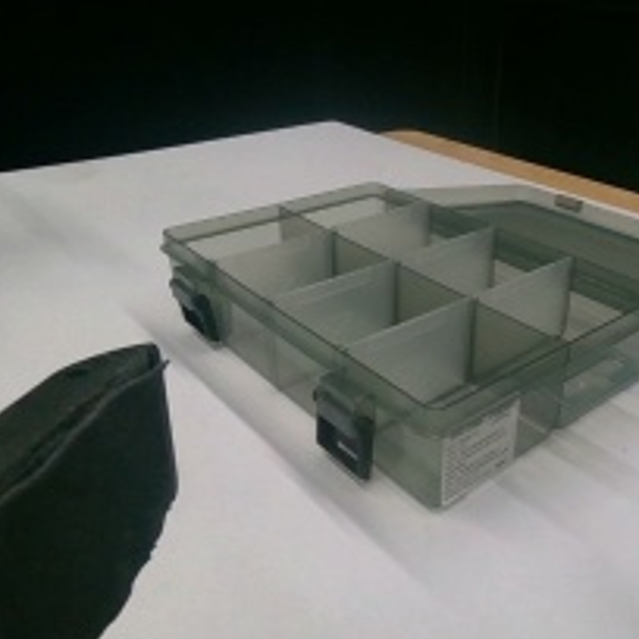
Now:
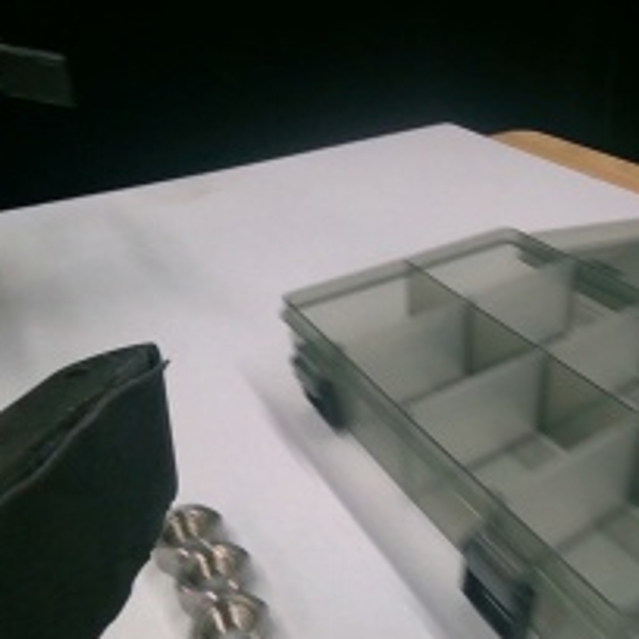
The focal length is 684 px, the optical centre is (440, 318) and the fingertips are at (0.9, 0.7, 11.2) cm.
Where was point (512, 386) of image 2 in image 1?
[365, 287]
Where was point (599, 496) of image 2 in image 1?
[437, 370]
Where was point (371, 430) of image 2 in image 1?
[241, 333]
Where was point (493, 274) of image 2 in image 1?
[356, 215]
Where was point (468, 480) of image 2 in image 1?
[318, 343]
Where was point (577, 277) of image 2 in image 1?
[432, 218]
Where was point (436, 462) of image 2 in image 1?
[293, 335]
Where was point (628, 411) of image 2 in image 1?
[460, 297]
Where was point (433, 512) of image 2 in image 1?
[297, 394]
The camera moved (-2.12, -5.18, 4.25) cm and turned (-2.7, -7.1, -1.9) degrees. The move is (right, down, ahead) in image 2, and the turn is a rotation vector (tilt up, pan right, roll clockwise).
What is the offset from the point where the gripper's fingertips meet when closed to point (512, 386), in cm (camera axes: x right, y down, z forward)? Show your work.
Same point in image 1: (365, 287)
Lens distortion: small
Without the rotation = (365, 287) rotated by (2.7, 7.1, 1.9) degrees = (452, 254)
Disparity in y = 254 - 386 = -132 px
Pixels from centre = 254 - 318 = -64 px
Depth = (focal length · move down - pixels from centre · move ahead) / disparity = (684 · (-5.18) - (-64) · 4.25) / (-132) = (-3543.12 - (-272)) / (-132) = -3271.12 / (-132) = 24.8 cm
Right of the camera = (x - centre x) · depth / focal length = (512 - 440) · 24.8 / 684 = 2.6 cm
Down from the camera = (y - centre y) · depth / focal length = (386 - 318) · 24.8 / 684 = 2.5 cm
From the fingertips = (right, down, depth) - fingertips = (2.6, 2.5, 24.8) - (0.9, 0.7, 11.2) = (1.7, 1.8, 13.6) cm
Is that point where the fingertips would close? no
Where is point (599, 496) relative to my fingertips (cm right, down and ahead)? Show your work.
Same point in image 1: (437, 370)
Lens distortion: small
Without the rotation = (437, 370) rotated by (2.7, 7.1, 1.9) degrees = (521, 339)
Disparity in y = 339 - 496 = -157 px
Pixels from centre = 339 - 318 = 21 px
Depth = (focal length · move down - pixels from centre · move ahead) / disparity = (684 · (-5.18) - 21 · 4.25) / (-157) = (-3543.12 - 89.25) / (-157) = -3632.37 / (-157) = 23.1 cm
Right of the camera = (x - centre x) · depth / focal length = (599 - 440) · 23.1 / 684 = 5.4 cm
Down from the camera = (y - centre y) · depth / focal length = (496 - 318) · 23.1 / 684 = 6.0 cm
From the fingertips = (right, down, depth) - fingertips = (5.4, 6.0, 23.1) - (0.9, 0.7, 11.2) = (4.5, 5.3, 11.9) cm
Is that point where the fingertips would close? no
